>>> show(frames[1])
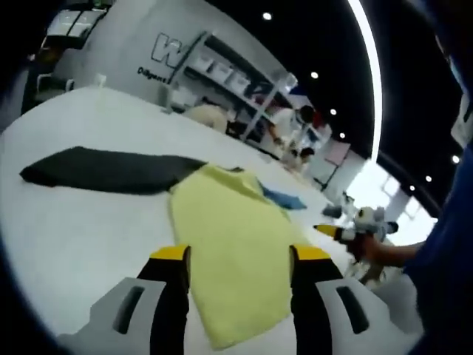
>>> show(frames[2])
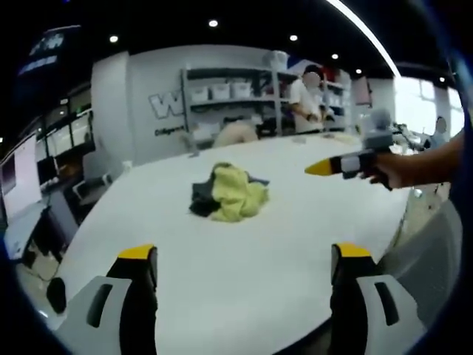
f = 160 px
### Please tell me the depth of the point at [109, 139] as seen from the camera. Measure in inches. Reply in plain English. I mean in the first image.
The point at [109, 139] appears at a camera distance of 10.2 in.

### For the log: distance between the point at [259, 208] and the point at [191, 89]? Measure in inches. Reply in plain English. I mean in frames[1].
Between the point at [259, 208] and the point at [191, 89], the distance is 102.9 in.

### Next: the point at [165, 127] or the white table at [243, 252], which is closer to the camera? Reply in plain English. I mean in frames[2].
Of the point at [165, 127] and the white table at [243, 252], the one in front from the camera's view is the white table at [243, 252].

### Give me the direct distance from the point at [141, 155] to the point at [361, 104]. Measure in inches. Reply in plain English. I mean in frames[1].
Between the point at [141, 155] and the point at [361, 104], the distance is 173.3 in.

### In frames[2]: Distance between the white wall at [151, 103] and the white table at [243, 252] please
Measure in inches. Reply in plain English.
In the real scene, the white wall at [151, 103] and the white table at [243, 252] are separated by 111.6 in, point to point.

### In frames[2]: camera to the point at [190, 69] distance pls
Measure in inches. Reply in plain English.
The estimated depth of the point at [190, 69] from the camera is 71.0 in.

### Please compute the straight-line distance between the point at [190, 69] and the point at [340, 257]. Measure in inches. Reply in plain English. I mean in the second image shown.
The estimated distance from the point at [340, 257] to the point at [190, 69] is 98.4 in.

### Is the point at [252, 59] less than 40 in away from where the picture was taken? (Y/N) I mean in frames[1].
N

